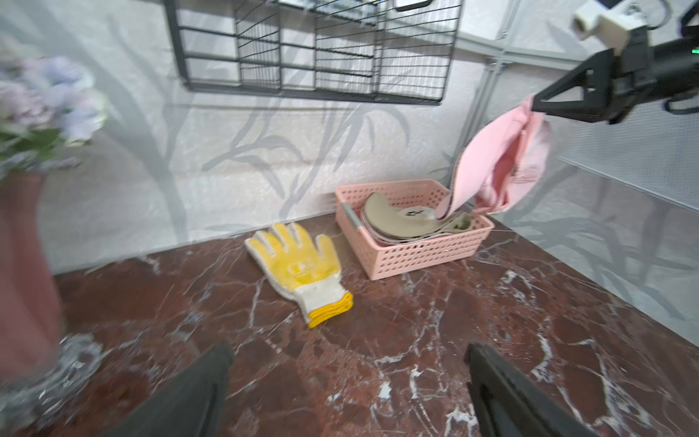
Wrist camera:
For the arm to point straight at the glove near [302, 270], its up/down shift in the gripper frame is 19 centimeters down.
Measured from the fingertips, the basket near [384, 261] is 34 centimeters away.
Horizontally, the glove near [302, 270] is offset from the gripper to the left.
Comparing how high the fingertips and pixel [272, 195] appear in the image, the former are lower.
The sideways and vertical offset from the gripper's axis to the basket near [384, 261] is 6 centimeters right and 17 centimeters down.
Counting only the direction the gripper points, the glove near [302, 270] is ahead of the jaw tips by 29 centimeters.
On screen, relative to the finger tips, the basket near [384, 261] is higher.
